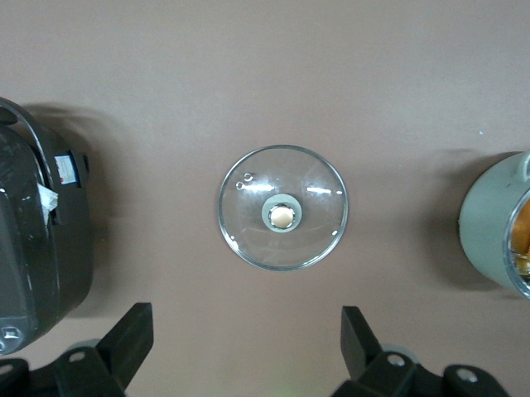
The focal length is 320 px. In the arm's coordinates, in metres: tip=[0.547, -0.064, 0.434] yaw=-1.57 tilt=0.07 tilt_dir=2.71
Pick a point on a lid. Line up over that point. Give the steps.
Lid: at (284, 198)
Where the gripper would land: (268, 201)
Gap right in the image ≈ 0.028 m
Gap up in the image ≈ 0.005 m
Image right, in the arm's axes = (cos(yaw), sin(yaw)) = (cos(-1.57), sin(-1.57)) = (0.001, -1.000)
Image up, in the arm's axes = (-sin(yaw), cos(yaw)) = (1.000, 0.001)
Move = gap right × image right + gap up × image up = 0.028 × (0.001, -1.000) + 0.005 × (1.000, 0.001) = (0.005, -0.028) m
Target = tip + move = (0.547, -0.064) + (0.005, -0.028) = (0.552, -0.092) m
Distance to move = √(0.005² + (-0.028)²) = 0.028 m
Already lined up (within 0.02 m)? 0.028 ≥ 0.02, so no
